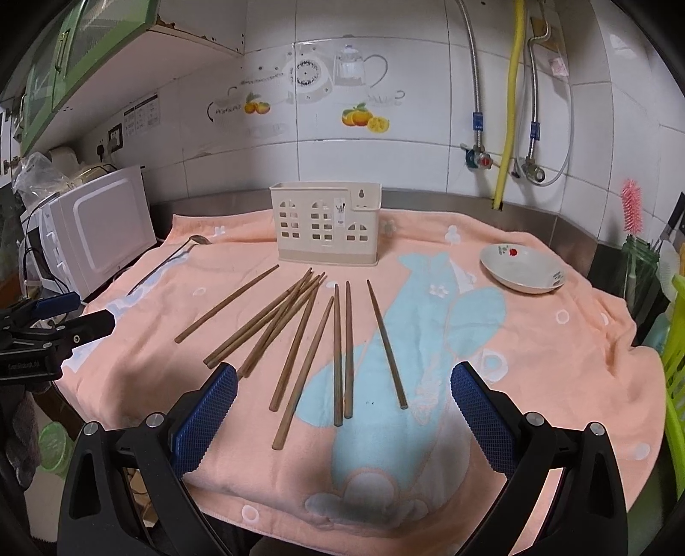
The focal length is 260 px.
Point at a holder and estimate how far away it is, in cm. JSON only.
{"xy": [327, 223], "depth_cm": 44.3}
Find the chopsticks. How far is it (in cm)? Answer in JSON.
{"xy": [349, 350], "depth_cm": 29.8}
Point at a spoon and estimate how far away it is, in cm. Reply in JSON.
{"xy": [171, 257], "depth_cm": 50.1}
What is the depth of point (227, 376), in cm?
9.6
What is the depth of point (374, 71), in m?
0.400
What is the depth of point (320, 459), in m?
0.190
